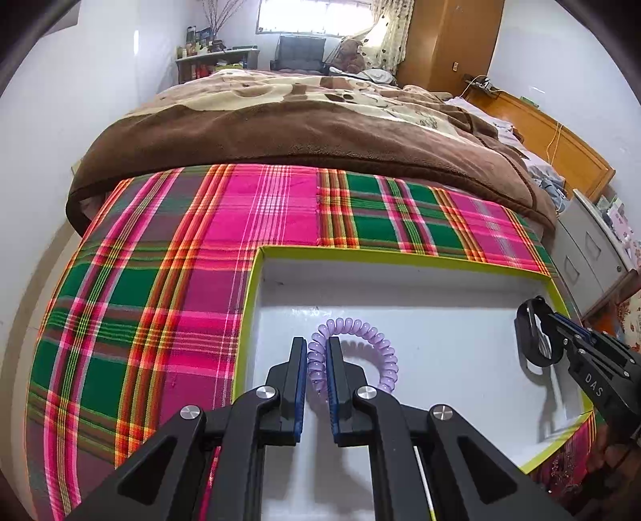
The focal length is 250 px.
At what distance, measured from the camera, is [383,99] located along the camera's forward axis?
773 millimetres

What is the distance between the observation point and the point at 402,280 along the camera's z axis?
0.532 feet

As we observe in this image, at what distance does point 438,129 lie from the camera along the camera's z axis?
2.547 feet

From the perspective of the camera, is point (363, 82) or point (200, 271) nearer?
point (200, 271)

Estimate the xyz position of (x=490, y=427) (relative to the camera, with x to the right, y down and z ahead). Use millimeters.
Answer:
(117, 99, 113)

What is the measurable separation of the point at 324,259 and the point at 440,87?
2.248 meters

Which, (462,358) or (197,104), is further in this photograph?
(197,104)

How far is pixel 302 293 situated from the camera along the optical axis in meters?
0.159

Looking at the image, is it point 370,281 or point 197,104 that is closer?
point 370,281

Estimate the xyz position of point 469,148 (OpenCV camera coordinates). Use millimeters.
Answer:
(522, -453, 637)

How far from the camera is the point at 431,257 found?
15.4 centimetres

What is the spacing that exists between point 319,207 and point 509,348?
0.687ft

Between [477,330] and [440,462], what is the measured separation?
146 millimetres

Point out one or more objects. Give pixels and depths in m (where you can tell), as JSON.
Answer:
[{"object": "white tray", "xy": [400, 261], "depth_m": 0.154}, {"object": "purple spiral bracelet", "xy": [356, 348]}, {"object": "plaid bench", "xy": [160, 280], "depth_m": 0.154}]

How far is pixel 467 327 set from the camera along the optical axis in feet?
0.520

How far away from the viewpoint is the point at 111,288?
142 mm

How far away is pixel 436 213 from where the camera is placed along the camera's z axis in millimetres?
244

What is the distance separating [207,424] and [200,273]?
0.123 meters
